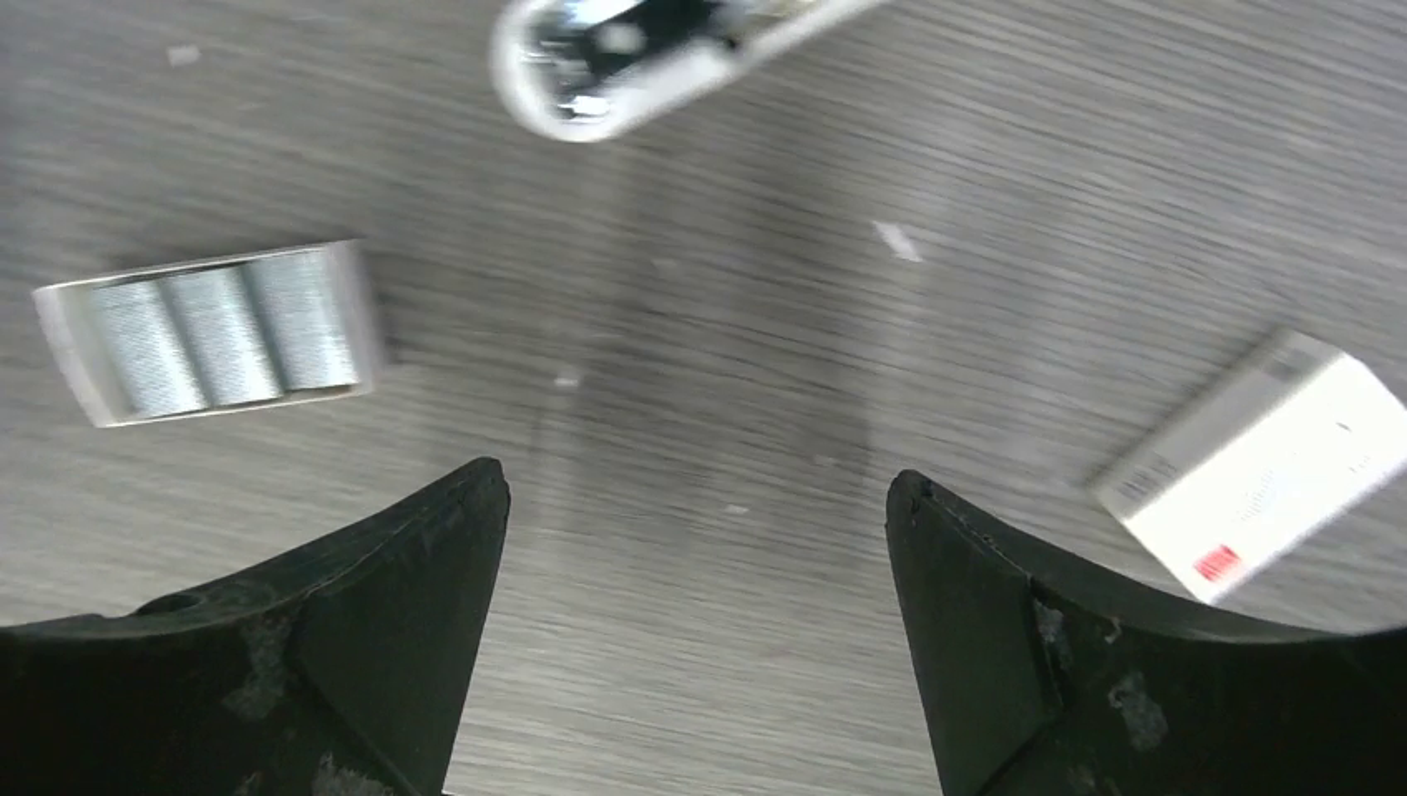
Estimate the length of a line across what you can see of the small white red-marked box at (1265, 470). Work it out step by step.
Real span ≈ 3.7 cm
Opposite edges: (1203, 393), (1314, 531)
Span in the image = √((1314 − 1203)² + (531 − 393)²) = 177 px
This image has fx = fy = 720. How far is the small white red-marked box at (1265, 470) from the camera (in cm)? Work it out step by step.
Depth = focal length × real span ÷ span in the image = 720 × 3.7 ÷ 177 = 15.1 cm
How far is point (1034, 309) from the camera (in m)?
0.155
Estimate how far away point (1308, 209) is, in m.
0.149
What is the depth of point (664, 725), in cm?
19.2
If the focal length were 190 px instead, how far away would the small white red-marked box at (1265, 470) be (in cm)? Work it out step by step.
Depth = focal length × real span ÷ span in the image = 190 × 3.7 ÷ 177 = 4.0 cm
